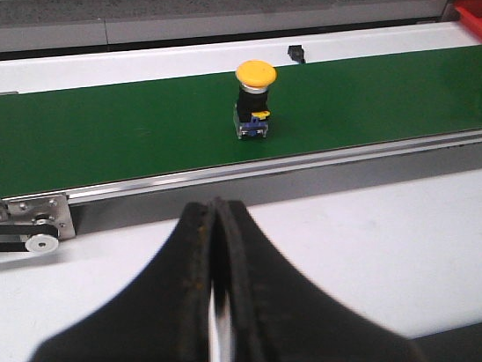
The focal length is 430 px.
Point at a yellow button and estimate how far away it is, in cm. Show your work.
Location: (255, 73)
Endpoints: (236, 73), (276, 73)
Apparent span = 276 - 236 = 40 px
True span ≈ 3.9 cm
Depth = focal length · true span / apparent span = 430 · 3.9 / 40 = 41.9 cm
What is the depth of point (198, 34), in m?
0.693
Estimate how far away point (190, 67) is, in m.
0.650
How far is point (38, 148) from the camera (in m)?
0.424
